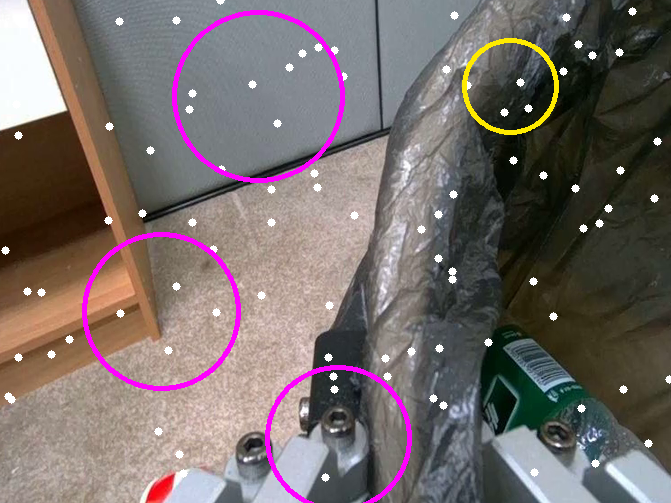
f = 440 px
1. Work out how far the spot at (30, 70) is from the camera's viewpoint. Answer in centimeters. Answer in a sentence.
It's 46.2 centimetres away.
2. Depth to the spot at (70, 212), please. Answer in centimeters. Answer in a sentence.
It's 79.8 centimetres away.
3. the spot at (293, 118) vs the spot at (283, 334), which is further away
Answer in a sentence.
The spot at (293, 118) is further away.
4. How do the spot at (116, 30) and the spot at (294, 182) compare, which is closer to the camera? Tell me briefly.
Closer: the spot at (116, 30)
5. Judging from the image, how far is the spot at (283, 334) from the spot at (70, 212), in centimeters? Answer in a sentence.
They're about 46.8 centimetres apart.
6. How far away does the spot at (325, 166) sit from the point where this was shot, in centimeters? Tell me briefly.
93.4 centimetres.
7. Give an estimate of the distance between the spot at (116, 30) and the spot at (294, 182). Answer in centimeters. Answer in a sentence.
I get 36.4 centimetres.
